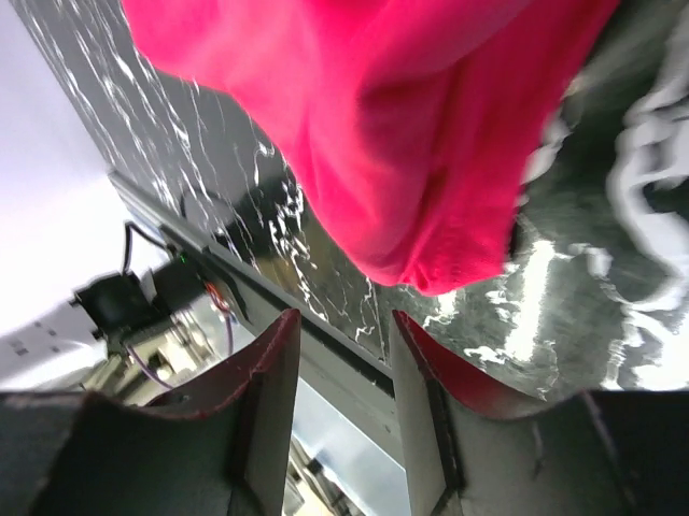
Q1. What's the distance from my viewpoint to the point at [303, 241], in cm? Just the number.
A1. 28.6

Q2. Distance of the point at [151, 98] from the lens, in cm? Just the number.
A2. 34.3

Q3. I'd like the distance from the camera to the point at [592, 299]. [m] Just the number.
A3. 0.141

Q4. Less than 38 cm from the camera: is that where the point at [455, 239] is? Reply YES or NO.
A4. YES

